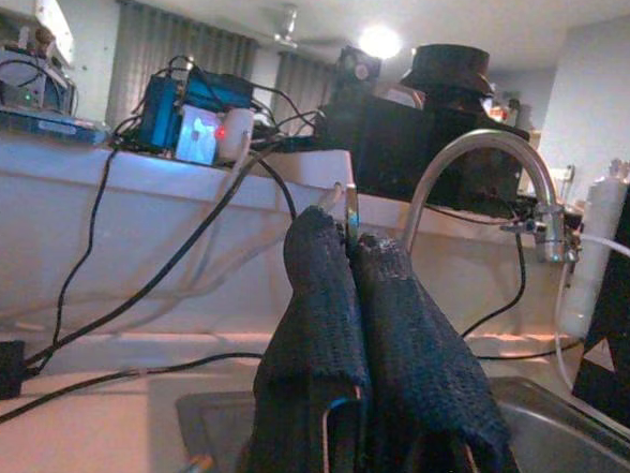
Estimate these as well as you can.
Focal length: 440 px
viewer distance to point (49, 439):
14 inches.
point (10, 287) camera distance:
16 inches.
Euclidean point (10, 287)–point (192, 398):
8 inches.
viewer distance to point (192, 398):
18 inches.
